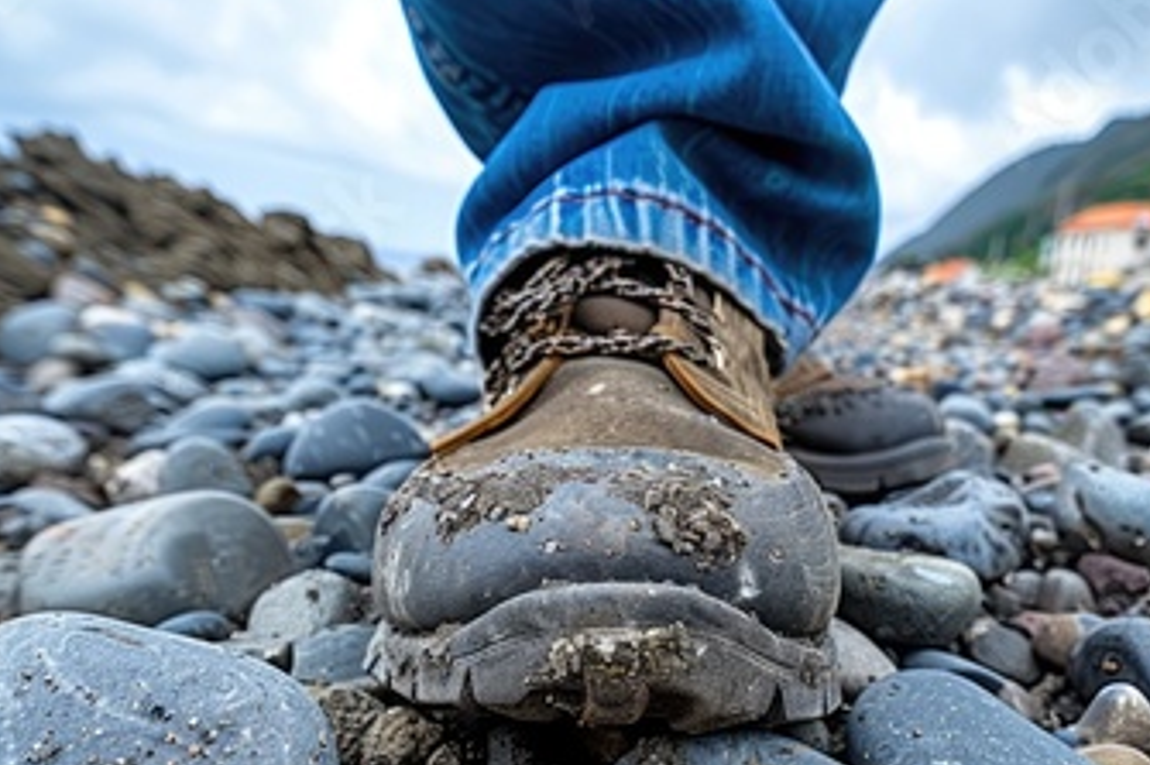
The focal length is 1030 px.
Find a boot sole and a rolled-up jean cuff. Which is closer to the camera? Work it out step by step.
Boot sole: pixel (616, 660), depth ≈ 24.8 cm
Rolled-up jean cuff: pixel (643, 238), depth ≈ 41.2 cm
Compare the depths: 24.8 < 41.2
Closer: boot sole
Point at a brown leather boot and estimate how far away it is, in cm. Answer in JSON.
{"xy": [612, 519], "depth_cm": 27.6}
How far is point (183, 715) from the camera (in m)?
0.264
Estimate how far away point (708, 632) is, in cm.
26.0
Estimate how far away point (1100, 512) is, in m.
0.486
